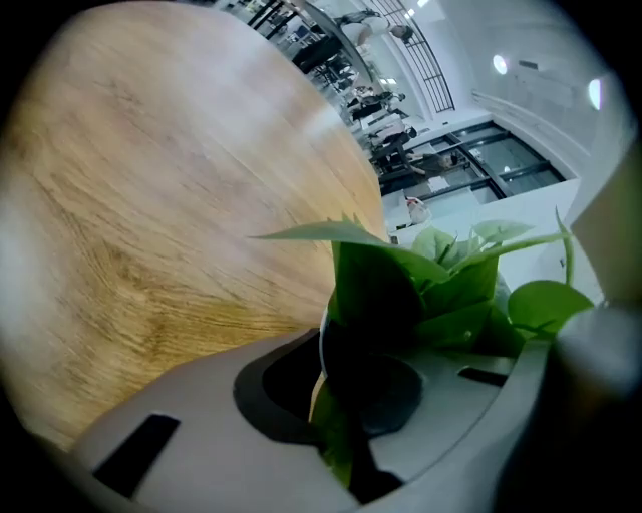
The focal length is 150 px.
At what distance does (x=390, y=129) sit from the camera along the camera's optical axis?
396.8 centimetres

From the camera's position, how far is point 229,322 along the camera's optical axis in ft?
0.321

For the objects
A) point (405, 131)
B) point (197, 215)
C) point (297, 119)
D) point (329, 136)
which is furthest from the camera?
point (405, 131)

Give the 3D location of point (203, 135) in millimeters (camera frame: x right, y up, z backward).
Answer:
(-111, 114, -98)

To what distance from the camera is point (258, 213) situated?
0.132 meters

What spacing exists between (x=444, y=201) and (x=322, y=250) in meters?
3.994

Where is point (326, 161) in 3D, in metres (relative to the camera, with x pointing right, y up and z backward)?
(0.012, 0.193, -0.280)

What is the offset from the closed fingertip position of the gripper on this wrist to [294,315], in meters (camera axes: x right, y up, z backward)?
(-0.033, -0.003, -0.027)

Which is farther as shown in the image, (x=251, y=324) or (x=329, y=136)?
(x=329, y=136)

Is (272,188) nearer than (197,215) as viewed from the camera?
No

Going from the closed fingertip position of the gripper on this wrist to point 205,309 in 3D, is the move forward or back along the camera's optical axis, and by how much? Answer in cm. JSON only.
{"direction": "back", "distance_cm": 2.3}

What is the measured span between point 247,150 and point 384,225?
1.703 ft

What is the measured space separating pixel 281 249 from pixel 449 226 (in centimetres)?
317.3

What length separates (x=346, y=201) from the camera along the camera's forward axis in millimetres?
304

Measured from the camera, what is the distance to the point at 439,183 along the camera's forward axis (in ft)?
9.689

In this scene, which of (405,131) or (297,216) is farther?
(405,131)

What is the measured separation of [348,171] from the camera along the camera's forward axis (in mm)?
376

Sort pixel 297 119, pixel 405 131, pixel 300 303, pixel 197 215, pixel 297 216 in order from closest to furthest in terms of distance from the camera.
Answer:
pixel 197 215 → pixel 300 303 → pixel 297 216 → pixel 297 119 → pixel 405 131

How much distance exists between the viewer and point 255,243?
0.407 ft

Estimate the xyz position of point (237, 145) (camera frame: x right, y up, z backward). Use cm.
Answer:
(-8.8, 11.6, -12.6)

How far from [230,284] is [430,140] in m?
6.440

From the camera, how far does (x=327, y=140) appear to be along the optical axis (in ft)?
1.058

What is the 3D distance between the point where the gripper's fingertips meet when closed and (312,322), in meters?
0.047

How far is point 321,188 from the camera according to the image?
9.28 inches

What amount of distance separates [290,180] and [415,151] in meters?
5.891

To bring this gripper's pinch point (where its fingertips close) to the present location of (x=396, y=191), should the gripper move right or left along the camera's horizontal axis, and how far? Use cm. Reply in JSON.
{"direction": "right", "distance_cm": 146.4}

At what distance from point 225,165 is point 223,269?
9.6 centimetres
